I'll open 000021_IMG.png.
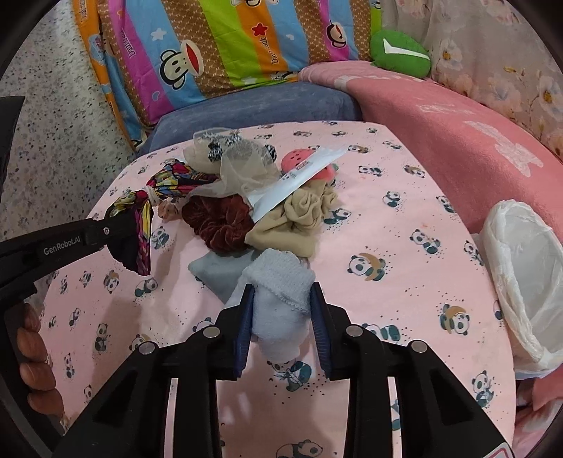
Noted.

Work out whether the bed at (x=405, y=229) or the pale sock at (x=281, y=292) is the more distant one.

The bed

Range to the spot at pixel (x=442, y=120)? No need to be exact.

Around 344mm

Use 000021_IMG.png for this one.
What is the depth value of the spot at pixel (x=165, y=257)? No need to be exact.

Around 229mm

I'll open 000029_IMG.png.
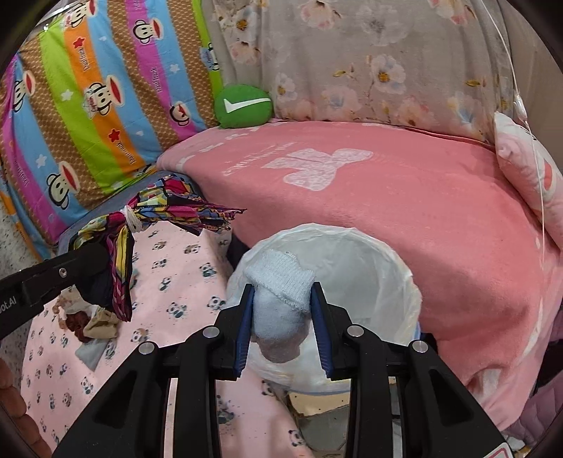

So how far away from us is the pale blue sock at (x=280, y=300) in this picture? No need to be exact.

Around 107mm

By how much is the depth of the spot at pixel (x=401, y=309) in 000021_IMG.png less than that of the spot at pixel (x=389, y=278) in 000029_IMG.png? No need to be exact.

135mm

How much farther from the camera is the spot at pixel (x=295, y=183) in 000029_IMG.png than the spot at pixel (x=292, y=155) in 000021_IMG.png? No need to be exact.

182mm

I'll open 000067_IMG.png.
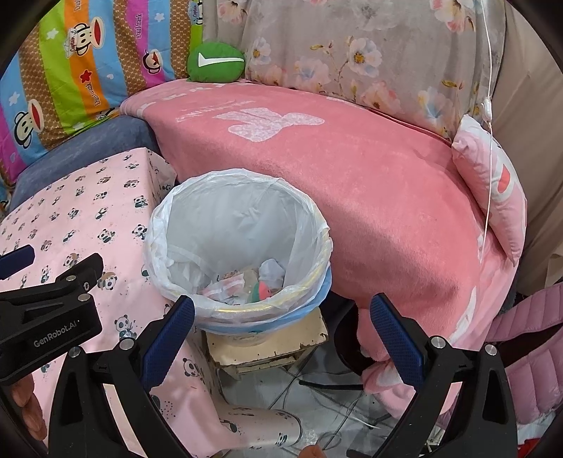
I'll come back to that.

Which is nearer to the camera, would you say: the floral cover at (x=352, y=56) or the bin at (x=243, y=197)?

The bin

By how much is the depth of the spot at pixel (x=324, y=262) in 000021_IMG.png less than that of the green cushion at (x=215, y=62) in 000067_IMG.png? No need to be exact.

714mm

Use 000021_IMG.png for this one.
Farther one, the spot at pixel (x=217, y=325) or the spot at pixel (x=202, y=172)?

The spot at pixel (x=202, y=172)

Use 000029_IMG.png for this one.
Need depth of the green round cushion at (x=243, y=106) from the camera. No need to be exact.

Around 1110mm

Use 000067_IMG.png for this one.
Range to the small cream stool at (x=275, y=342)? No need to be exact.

Around 429mm

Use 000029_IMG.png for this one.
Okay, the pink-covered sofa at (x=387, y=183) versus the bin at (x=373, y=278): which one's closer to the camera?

The bin

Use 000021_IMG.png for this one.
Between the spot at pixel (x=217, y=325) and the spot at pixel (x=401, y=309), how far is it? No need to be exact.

Around 152mm

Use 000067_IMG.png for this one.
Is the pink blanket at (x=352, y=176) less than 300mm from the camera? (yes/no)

No

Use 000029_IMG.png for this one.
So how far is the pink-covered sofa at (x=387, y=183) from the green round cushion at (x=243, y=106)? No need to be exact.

Around 1064mm

